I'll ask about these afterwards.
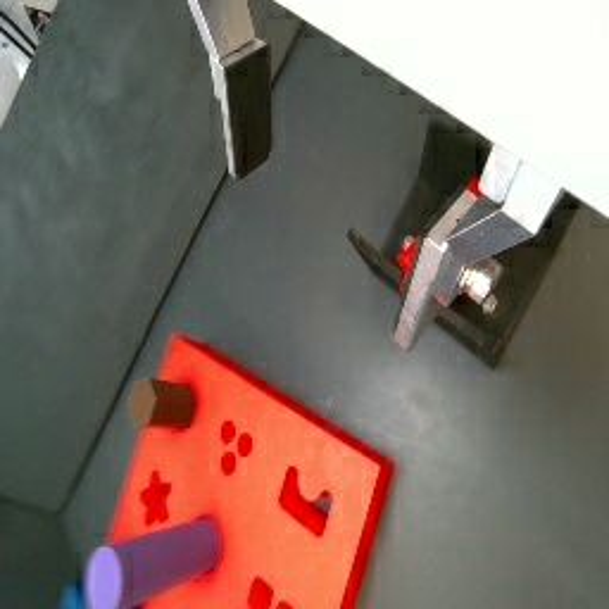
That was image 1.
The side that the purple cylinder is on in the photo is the left.
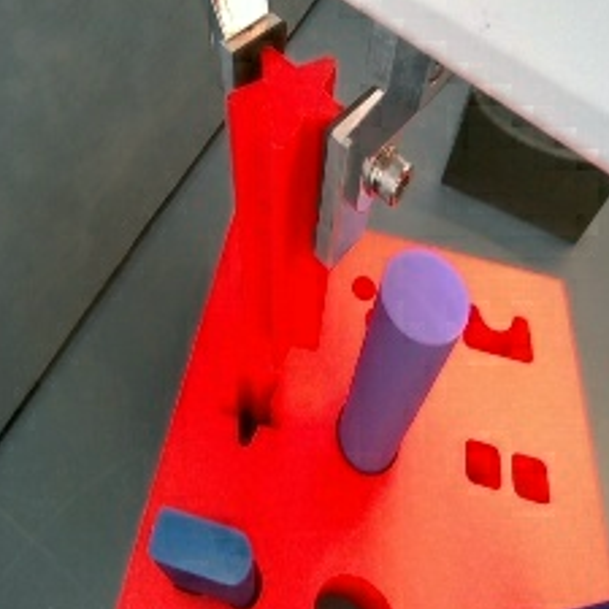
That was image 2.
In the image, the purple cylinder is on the right.
